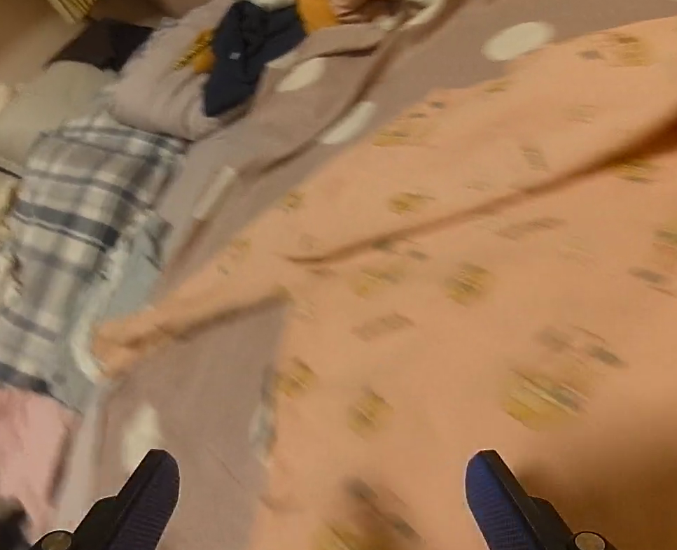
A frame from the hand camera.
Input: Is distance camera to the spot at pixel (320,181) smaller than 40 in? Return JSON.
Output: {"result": true}
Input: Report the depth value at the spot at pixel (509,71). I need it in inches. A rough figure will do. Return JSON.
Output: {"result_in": 12}
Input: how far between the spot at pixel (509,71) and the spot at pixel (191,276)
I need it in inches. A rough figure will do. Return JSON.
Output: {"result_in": 15}
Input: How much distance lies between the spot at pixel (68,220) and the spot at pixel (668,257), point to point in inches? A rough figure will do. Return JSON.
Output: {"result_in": 31}
